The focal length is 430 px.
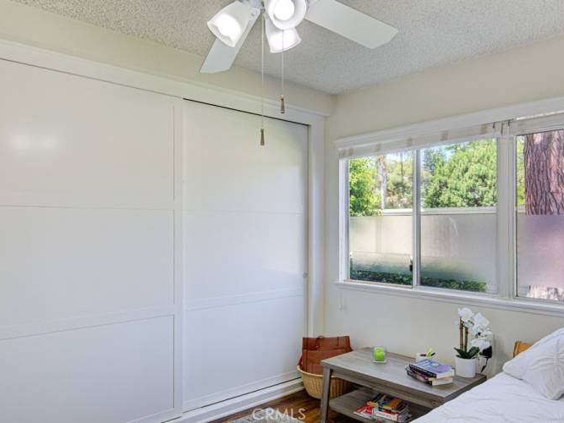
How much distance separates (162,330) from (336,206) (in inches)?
72.2

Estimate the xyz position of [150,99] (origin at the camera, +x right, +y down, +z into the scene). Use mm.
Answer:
(-870, -743, 2839)

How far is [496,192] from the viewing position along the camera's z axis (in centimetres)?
293

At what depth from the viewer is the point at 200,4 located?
2246mm

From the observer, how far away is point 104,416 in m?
2.62

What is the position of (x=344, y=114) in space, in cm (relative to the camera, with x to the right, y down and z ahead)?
(55, -86, 382)

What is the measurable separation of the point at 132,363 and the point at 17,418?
659 mm

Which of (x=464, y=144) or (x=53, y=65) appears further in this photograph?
(x=464, y=144)

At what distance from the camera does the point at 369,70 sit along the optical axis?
322cm

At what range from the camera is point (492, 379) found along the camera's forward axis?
2.28 m

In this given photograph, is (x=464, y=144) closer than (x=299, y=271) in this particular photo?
Yes

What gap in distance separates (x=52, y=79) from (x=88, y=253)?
3.37 ft

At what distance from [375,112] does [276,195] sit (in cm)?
107

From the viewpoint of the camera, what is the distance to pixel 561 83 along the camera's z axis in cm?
262

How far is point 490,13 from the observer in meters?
2.36

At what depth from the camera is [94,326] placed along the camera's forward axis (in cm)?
259

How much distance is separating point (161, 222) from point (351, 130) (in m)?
1.84

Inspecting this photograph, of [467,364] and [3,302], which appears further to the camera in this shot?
[467,364]

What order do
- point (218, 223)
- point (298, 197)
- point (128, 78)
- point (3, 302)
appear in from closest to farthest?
point (3, 302), point (128, 78), point (218, 223), point (298, 197)

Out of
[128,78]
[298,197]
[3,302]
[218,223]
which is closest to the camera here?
[3,302]

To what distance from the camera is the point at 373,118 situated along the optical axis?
11.8 feet

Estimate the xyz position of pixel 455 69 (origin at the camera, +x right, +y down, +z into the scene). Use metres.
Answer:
(1.24, -1.01, 3.09)

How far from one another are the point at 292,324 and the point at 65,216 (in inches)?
80.6
